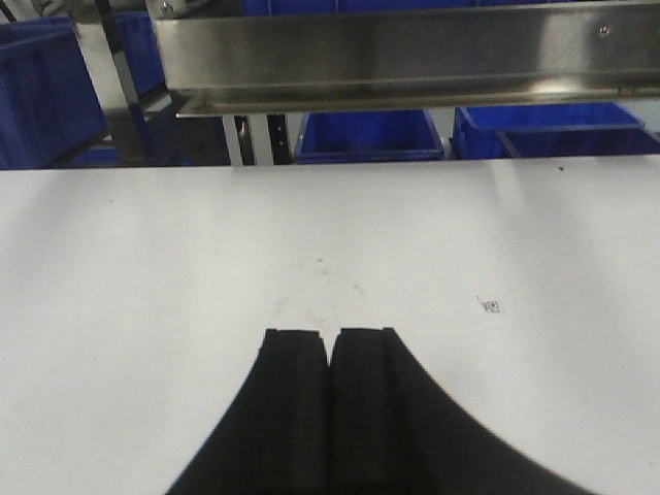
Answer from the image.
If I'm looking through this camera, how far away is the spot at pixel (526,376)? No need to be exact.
I'd estimate 38 cm.
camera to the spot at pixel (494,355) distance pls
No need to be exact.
I'd estimate 40 cm.
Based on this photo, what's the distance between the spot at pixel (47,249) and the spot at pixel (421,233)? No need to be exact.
I'd say 37 cm.
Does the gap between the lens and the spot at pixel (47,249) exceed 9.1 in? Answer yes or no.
Yes.
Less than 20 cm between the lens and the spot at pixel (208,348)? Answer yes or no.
No.
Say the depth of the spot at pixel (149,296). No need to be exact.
It's roughly 45 cm from the lens.
